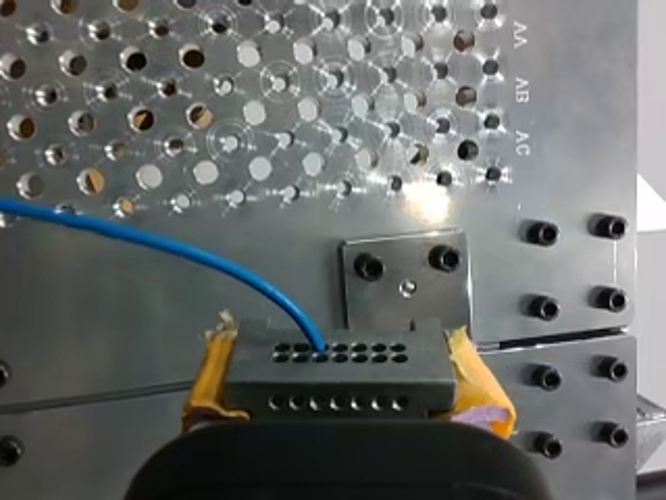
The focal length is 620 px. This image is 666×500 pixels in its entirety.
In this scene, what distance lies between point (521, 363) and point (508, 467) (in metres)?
0.192

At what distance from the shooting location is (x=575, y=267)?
25.9 cm

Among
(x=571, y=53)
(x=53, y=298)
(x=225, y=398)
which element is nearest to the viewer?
(x=225, y=398)

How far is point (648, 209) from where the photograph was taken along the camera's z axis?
279 millimetres

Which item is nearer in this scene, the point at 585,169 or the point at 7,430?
the point at 7,430

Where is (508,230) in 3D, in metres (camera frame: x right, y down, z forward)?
(0.070, -0.008, 0.252)

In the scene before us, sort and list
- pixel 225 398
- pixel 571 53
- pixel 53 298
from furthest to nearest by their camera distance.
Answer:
pixel 571 53 > pixel 53 298 > pixel 225 398

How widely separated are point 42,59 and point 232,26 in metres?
0.065

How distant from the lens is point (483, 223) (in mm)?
250

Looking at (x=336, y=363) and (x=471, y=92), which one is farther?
(x=471, y=92)

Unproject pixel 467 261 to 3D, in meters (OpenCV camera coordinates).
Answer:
(0.052, 0.005, 0.245)

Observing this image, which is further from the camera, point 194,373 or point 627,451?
point 627,451

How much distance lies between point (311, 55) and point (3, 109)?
10.8cm

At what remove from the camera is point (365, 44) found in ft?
0.761

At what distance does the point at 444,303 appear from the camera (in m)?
0.245

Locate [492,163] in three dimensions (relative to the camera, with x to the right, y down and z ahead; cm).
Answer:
(6.2, -3.4, 24.7)

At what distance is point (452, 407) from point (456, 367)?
10 millimetres

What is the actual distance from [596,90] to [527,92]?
0.029m

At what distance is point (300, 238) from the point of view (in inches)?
9.36

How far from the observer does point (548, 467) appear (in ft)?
0.880

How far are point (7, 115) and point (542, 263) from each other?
20.7cm

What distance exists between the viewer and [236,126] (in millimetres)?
228

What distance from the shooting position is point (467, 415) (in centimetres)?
11.2
